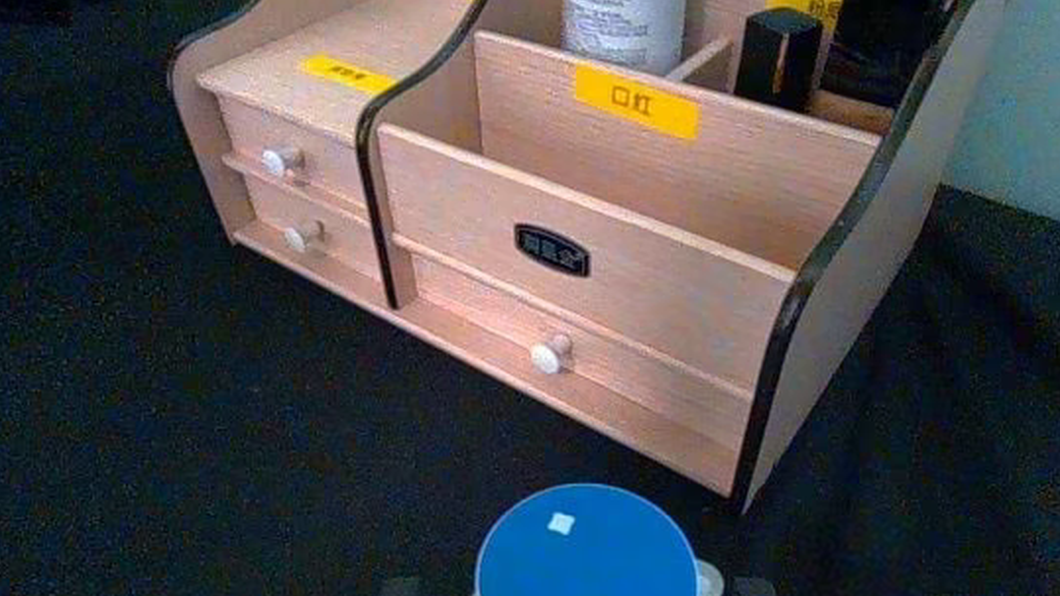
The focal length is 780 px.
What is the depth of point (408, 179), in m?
0.28
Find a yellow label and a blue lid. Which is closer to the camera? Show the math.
Yellow label: pixel (604, 91), depth ≈ 27.7 cm
Blue lid: pixel (587, 573), depth ≈ 18.5 cm
Comparison: 18.5 < 27.7
Closer to the camera: blue lid
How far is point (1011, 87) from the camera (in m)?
0.37
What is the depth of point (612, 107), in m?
0.28
